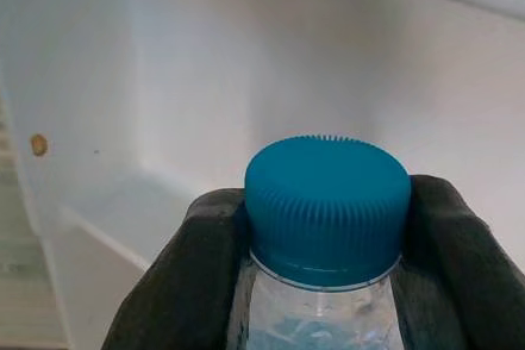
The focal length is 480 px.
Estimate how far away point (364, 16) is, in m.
0.191
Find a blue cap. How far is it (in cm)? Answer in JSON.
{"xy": [324, 208], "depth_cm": 7.4}
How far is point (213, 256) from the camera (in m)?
0.068
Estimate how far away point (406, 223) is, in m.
0.082
